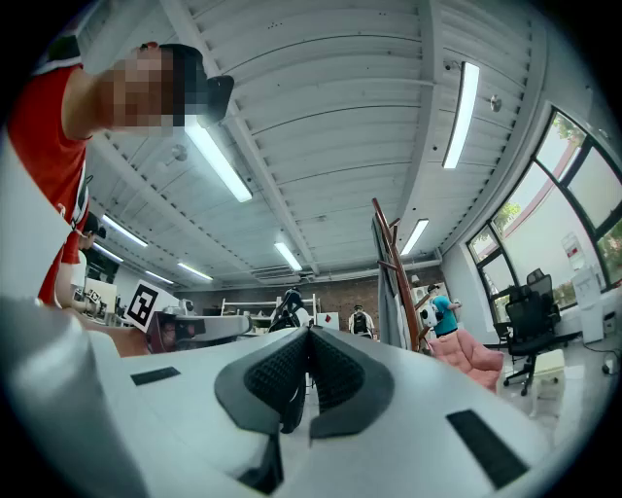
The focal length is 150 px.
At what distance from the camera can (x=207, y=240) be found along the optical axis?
112.99 inches

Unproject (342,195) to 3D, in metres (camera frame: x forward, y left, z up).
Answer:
(2.141, -0.485, 0.832)

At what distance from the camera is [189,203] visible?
6.629 ft

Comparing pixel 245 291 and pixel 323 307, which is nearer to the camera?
pixel 323 307

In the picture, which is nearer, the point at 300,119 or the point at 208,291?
the point at 300,119

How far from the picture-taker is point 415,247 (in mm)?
3569

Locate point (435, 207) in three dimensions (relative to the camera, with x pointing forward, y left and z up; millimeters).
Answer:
(2304, -2445, 816)

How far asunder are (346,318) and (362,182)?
3263 millimetres

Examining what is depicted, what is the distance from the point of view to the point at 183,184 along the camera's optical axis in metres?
1.697

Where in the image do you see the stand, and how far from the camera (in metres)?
(407,301), 0.468 metres

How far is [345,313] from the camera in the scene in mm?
3695

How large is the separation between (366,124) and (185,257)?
4.944 m

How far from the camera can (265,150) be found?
1508 millimetres

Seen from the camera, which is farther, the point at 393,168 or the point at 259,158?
the point at 393,168

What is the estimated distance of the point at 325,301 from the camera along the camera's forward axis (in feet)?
13.088

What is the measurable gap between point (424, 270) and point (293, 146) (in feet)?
15.424

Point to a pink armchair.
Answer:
(481, 355)

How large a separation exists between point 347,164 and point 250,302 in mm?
4138

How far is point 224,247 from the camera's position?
3.176 metres
